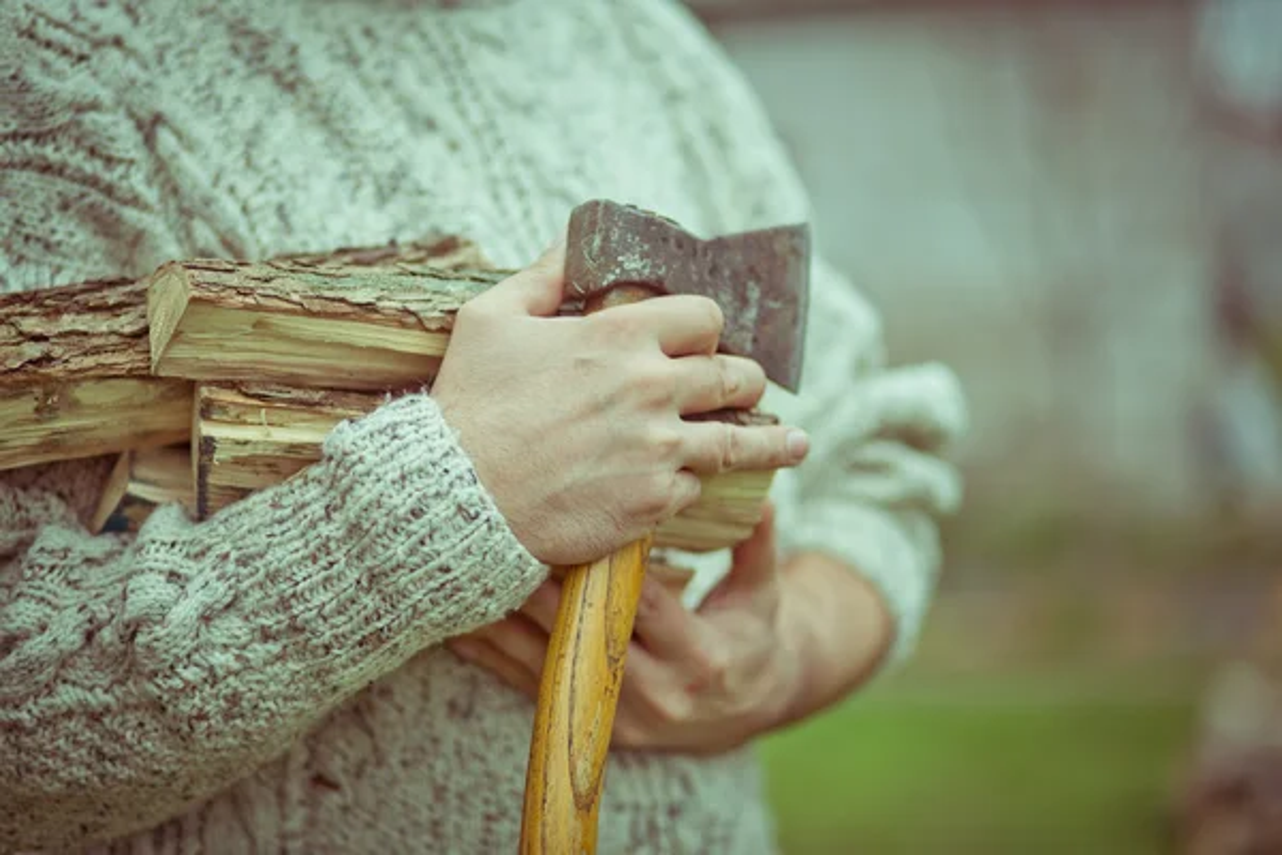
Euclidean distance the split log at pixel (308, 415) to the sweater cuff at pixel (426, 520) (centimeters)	8
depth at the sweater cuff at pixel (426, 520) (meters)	0.93
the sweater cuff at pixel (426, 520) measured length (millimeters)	110
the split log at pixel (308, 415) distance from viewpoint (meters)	0.96
